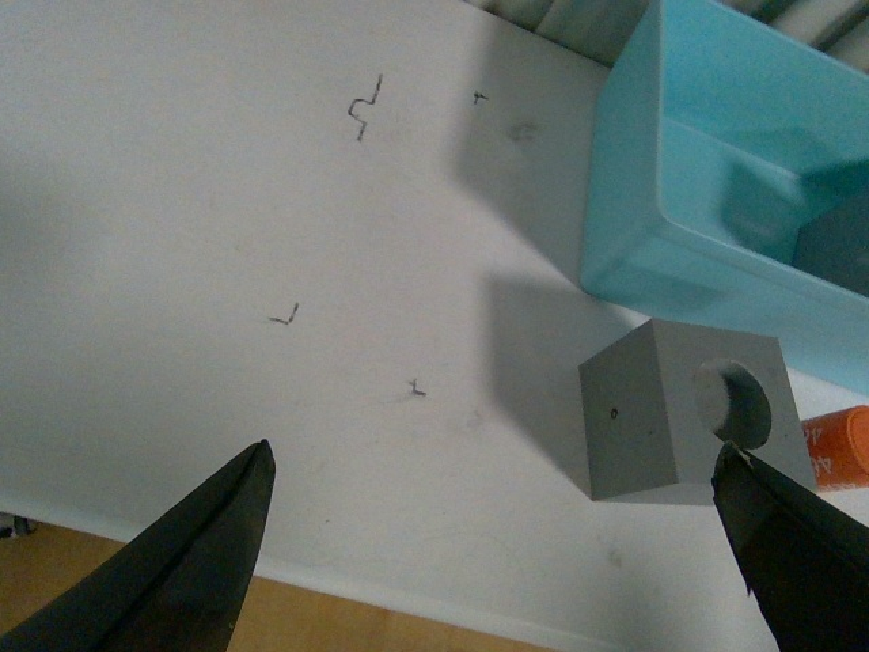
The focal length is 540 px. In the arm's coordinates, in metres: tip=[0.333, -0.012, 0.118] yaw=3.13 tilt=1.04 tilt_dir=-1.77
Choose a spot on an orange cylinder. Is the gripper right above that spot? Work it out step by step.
Orange cylinder: pixel (837, 438)
Where the gripper would land: (321, 557)
Error right in the image ≈ 0.278 m
Error up in the image ≈ 0.067 m
Image right, in the arm's axes = (cos(yaw), sin(yaw)) = (cos(3.13), sin(3.13)) = (-1.000, 0.012)
Image up, in the arm's axes = (-sin(yaw), cos(yaw)) = (-0.012, -1.000)
Move = error right × image right + error up × image up = 0.278 × (-1.000, 0.012) + 0.067 × (-0.012, -1.000) = (-0.279, -0.064) m
New position = tip + move = (0.333, -0.012) + (-0.279, -0.064) = (0.054, -0.076) m
Length of the move = √((-0.279)² + (-0.064)²) = 0.286 m
Lined up (within 0.02 m)? 0.286 ≥ 0.02, so no
